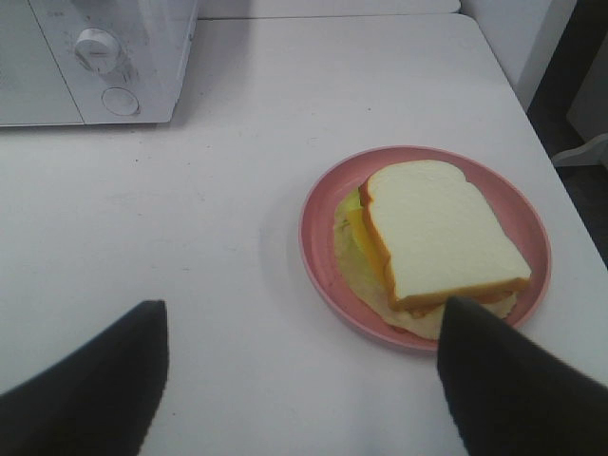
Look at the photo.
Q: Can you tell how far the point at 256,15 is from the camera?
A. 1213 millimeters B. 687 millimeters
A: B.
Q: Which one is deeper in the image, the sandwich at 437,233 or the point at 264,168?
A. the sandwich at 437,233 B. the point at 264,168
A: B.
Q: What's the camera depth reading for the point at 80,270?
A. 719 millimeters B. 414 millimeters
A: B.
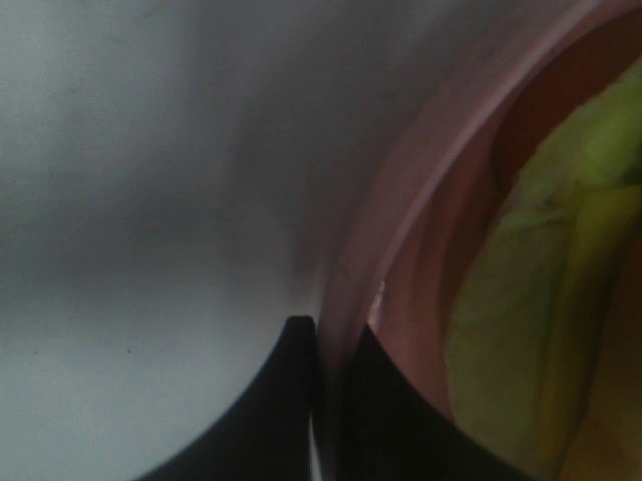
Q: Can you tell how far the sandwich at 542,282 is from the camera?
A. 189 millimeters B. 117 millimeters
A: B.
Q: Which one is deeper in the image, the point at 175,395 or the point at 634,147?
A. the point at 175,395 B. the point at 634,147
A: A.
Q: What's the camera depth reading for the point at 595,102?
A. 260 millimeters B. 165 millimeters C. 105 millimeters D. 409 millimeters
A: C.
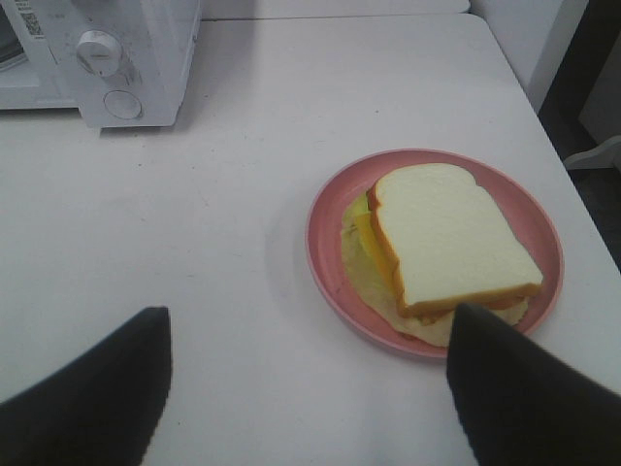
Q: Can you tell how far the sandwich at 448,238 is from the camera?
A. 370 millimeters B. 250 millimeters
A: A.
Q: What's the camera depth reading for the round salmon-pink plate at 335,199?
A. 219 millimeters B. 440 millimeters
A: B.
